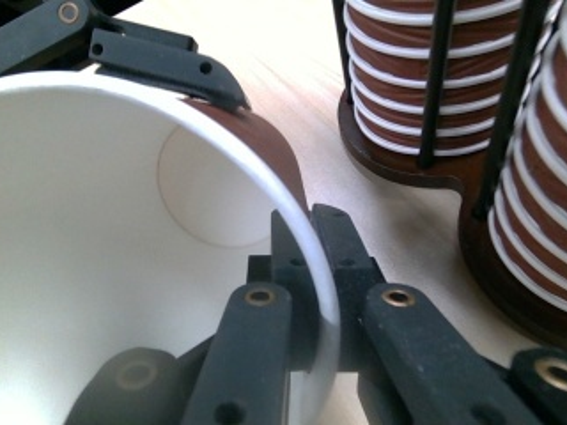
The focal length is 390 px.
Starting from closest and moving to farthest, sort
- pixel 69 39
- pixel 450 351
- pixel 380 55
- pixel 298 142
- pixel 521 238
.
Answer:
pixel 450 351, pixel 69 39, pixel 521 238, pixel 380 55, pixel 298 142

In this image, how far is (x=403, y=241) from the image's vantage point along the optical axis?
0.189 meters

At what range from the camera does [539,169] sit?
121mm

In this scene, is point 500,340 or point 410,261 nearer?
point 500,340

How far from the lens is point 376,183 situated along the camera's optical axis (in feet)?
0.694

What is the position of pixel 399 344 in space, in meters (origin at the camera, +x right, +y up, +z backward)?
(0.018, -0.020, -0.060)

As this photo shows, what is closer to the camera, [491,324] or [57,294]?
[57,294]

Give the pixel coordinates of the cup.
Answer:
(75, 266)

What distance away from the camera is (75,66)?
10.9cm

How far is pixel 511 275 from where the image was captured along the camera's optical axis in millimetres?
157

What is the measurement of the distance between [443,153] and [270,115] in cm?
11.8

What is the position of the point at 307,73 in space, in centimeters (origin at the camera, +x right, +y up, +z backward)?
(1.7, 10.0, -27.6)

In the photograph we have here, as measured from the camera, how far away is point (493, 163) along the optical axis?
0.147 meters

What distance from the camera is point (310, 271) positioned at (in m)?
0.074

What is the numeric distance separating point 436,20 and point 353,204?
9.9cm

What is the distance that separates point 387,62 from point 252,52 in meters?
0.172

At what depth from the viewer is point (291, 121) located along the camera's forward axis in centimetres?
25.4

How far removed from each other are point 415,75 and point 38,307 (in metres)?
0.160

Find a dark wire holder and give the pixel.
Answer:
(426, 149)
